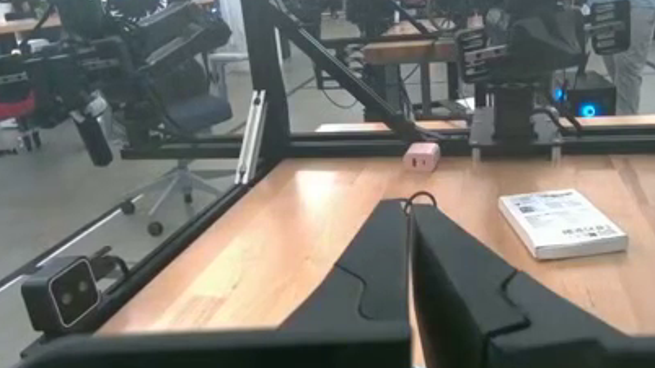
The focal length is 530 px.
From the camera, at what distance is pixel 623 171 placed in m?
0.623

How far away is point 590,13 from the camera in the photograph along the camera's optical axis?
1.727ft

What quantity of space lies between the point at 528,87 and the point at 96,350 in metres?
0.725

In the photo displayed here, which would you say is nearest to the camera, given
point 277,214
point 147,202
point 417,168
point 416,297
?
point 416,297

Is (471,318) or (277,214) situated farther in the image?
(277,214)

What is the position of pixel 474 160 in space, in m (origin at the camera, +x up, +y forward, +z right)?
(0.033, 0.725, 0.207)

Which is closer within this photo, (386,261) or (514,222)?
(386,261)

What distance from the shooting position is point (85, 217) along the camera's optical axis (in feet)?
9.685

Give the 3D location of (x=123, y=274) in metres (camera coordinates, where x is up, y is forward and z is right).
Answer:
(-0.084, 0.523, -0.190)

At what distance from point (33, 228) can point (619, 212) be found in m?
2.989

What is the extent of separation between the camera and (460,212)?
22.78 inches

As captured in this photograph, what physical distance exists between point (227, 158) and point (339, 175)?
0.740ft

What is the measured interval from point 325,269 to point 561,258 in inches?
8.49

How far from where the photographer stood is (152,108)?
89.6 cm

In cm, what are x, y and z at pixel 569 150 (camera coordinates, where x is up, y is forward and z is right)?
(4.6, 69.9, 33.3)

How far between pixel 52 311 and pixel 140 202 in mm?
2779

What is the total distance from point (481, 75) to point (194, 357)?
0.563 m

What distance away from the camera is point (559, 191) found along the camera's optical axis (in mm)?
560

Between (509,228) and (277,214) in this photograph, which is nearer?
(509,228)

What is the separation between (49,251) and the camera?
261.0 centimetres

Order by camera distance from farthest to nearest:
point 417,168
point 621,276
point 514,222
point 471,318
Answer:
1. point 417,168
2. point 514,222
3. point 621,276
4. point 471,318

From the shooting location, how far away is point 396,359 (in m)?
0.037

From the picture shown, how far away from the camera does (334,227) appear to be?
1.920 feet
